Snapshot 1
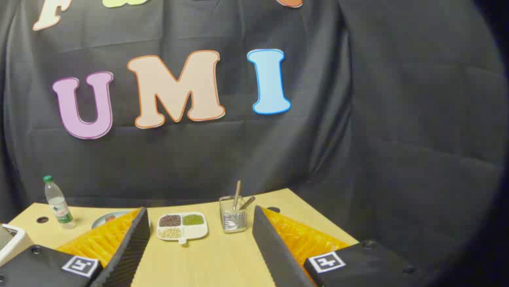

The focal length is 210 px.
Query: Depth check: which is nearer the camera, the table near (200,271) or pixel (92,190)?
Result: table near (200,271)
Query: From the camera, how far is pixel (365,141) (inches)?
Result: 39.3
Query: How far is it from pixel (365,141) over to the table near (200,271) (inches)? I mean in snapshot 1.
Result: 37.9
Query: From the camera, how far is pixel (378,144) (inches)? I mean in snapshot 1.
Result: 36.6
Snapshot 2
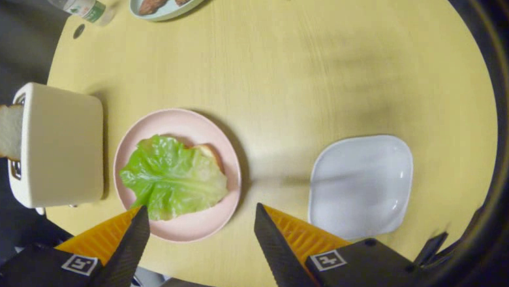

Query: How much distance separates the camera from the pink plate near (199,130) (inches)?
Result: 11.2
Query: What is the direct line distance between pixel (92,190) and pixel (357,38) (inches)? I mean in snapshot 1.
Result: 60.2
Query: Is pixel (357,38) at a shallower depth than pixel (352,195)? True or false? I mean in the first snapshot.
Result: true
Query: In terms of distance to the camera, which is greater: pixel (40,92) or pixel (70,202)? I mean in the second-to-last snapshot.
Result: pixel (70,202)
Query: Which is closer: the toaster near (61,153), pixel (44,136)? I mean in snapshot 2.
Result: pixel (44,136)
